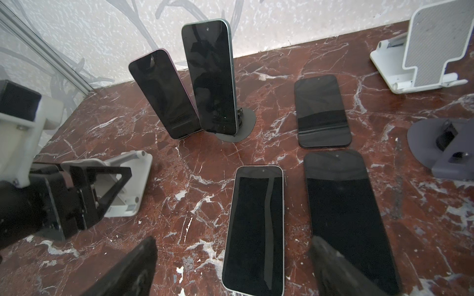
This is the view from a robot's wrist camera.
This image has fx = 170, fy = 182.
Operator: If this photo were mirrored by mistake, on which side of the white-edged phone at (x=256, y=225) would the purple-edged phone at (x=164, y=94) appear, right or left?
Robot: right
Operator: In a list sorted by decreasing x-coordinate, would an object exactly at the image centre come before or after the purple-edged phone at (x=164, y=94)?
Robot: before
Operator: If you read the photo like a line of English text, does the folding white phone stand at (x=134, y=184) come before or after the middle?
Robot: before
